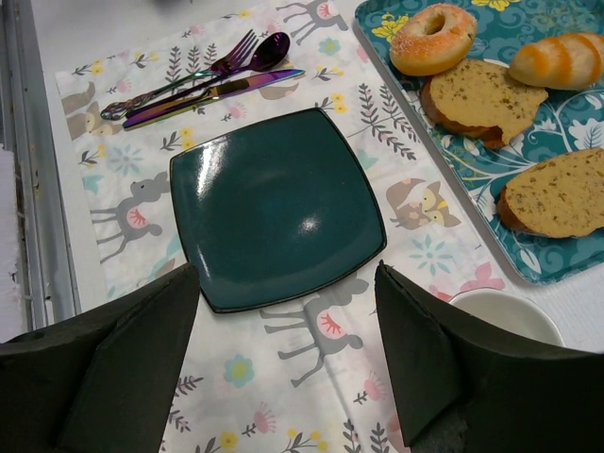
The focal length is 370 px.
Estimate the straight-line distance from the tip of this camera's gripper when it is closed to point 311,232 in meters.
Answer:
0.199

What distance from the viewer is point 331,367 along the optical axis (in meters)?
0.319

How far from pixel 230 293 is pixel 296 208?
102mm

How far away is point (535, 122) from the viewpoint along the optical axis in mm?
387

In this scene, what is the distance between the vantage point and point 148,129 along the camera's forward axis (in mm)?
420

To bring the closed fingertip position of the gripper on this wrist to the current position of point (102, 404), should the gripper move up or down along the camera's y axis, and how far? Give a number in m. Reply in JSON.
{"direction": "down", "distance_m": 0.019}

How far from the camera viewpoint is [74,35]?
48.0 cm

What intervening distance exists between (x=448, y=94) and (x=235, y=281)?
0.933 ft

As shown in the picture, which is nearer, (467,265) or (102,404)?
(102,404)

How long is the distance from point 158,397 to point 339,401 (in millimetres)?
236

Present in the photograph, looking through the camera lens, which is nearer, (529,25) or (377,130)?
(377,130)

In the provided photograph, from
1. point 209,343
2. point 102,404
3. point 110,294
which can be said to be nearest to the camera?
point 102,404

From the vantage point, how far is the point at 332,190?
0.360 m

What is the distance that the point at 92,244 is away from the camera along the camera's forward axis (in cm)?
37.6

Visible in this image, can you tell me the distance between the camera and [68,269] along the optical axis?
0.372 metres

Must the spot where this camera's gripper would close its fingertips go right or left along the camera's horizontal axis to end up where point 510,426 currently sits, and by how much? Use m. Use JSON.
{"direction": "right", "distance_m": 0.041}

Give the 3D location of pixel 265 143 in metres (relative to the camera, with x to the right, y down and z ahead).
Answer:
(-0.038, -0.090, 0.379)

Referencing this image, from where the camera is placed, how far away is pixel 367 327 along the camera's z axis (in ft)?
1.080

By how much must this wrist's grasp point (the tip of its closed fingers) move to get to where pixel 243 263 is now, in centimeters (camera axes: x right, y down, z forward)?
(-4.7, 1.3, 19.2)

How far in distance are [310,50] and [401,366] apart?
1.384ft

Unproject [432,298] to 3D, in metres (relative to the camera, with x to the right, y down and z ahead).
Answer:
(0.038, 0.019, 0.106)

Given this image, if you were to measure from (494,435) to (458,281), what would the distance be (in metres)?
0.293

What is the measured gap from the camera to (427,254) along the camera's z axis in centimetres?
34.8

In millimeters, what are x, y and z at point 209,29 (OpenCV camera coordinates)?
(-119, -258, 467)

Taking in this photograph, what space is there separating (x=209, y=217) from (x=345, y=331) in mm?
167

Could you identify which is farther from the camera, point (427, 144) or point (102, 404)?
point (427, 144)

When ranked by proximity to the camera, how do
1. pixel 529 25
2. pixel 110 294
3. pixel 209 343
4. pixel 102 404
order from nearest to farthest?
pixel 102 404
pixel 209 343
pixel 110 294
pixel 529 25
